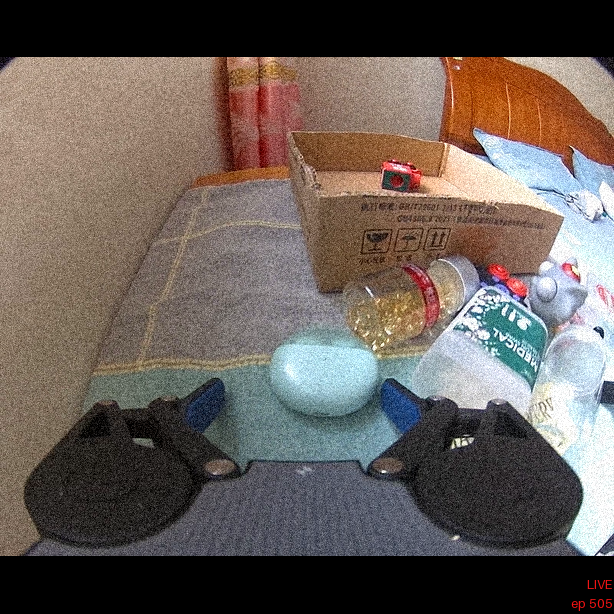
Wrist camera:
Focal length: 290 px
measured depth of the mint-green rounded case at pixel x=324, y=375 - 13.9 cm
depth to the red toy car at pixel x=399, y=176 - 30.4 cm
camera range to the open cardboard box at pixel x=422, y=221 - 17.2 cm
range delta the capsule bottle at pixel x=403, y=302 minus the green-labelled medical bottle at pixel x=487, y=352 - 3.0 cm
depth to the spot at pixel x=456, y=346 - 12.4 cm
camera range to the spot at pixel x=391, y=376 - 16.3 cm
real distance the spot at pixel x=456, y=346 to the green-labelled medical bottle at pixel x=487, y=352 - 1.9 cm
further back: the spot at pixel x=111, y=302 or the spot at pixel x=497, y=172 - the spot at pixel x=497, y=172
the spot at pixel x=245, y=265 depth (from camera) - 23.0 cm
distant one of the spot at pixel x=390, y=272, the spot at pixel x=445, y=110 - the spot at pixel x=445, y=110
